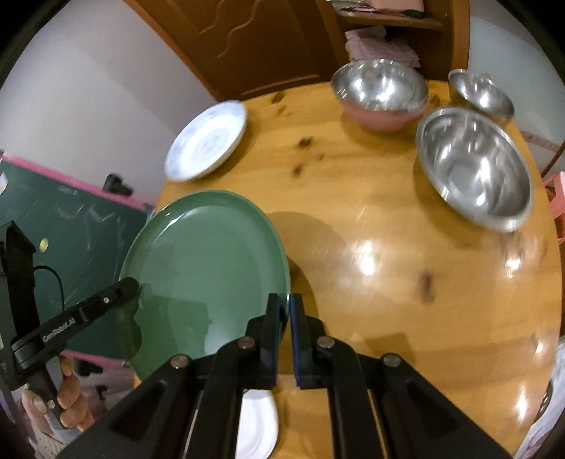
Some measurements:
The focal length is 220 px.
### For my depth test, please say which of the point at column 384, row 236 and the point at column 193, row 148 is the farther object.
the point at column 193, row 148

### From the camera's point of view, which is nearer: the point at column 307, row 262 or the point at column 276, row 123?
the point at column 307, row 262

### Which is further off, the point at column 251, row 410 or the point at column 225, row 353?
the point at column 251, row 410

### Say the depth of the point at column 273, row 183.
27.6 cm

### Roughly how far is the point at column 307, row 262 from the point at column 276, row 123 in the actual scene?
23.2 cm

